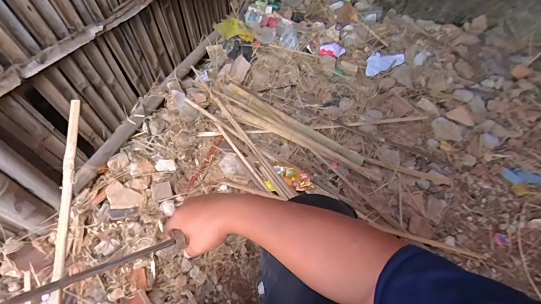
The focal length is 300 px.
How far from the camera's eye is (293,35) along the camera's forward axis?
1.262 m

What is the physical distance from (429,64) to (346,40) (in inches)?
14.02

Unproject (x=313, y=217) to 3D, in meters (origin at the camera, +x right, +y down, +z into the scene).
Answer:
(0.055, 0.084, 0.383)

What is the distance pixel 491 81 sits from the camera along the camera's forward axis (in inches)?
45.76

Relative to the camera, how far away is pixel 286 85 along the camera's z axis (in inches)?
45.42

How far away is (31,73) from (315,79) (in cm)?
89.9

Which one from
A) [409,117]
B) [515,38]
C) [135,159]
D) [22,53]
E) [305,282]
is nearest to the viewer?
[305,282]

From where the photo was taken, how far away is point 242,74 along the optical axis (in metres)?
1.167

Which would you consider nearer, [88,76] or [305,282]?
[305,282]

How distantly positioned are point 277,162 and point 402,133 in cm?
45.3

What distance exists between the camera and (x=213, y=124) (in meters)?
1.042

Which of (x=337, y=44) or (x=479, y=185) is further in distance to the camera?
(x=337, y=44)

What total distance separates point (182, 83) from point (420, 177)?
896 mm

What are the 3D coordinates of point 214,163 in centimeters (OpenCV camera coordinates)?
(-18.1, 3.8, 96.1)

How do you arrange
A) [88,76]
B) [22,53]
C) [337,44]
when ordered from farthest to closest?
1. [337,44]
2. [88,76]
3. [22,53]

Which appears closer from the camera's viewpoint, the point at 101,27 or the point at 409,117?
the point at 101,27

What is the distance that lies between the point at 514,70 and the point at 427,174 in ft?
2.121

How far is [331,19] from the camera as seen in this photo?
1.424 meters

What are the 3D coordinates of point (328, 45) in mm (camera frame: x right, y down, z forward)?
(242, -446, 1241)

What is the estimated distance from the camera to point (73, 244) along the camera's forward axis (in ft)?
2.531

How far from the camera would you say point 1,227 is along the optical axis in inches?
29.81

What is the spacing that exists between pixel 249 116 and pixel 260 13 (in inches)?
24.80

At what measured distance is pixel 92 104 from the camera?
2.855 feet
